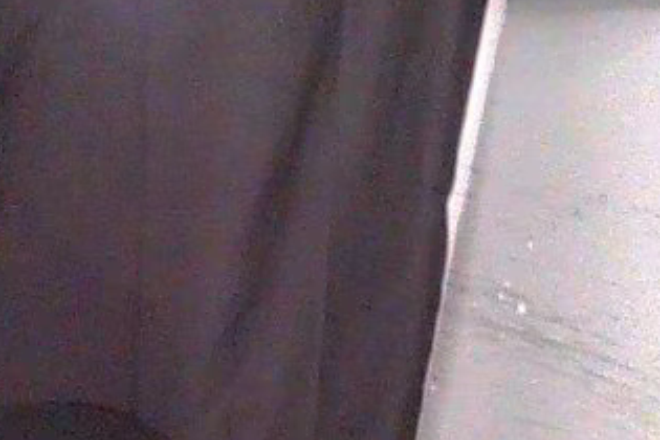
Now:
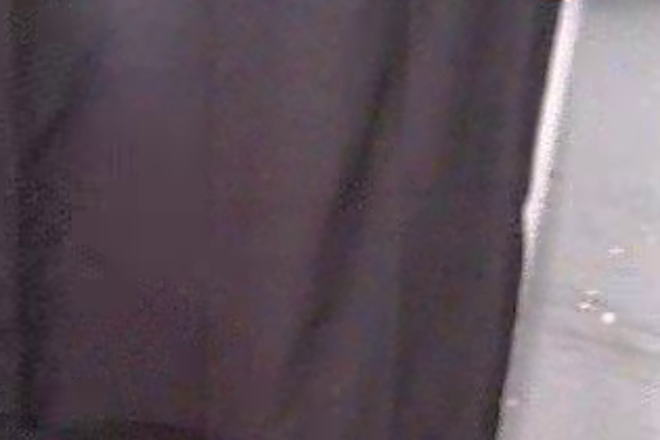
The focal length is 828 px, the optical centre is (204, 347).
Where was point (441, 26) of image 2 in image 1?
[372, 22]
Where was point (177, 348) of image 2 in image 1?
[109, 330]
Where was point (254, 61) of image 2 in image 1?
[190, 49]
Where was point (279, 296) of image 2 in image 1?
[211, 281]
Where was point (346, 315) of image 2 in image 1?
[276, 301]
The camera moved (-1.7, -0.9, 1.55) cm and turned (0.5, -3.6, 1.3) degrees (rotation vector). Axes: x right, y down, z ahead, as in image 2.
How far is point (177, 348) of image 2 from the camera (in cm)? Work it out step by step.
Same point in image 1: (109, 330)
Lens distortion: small
With the camera's turn undone = (109, 330) rotated by (-0.5, 3.6, -1.3) degrees = (161, 339)
Parallax in x = 161 − 177 = -16 px
Pixels from centre = 161 − 204 = -43 px
Depth = (focal length × move right − pixels from centre × move ahead) ÷ parallax = (828 × (-1.7) − (-43) × 1.55) ÷ (-16) = (-1407.6 − (-66.65)) ÷ (-16) = -1340.95 ÷ (-16) = 83.8 cm
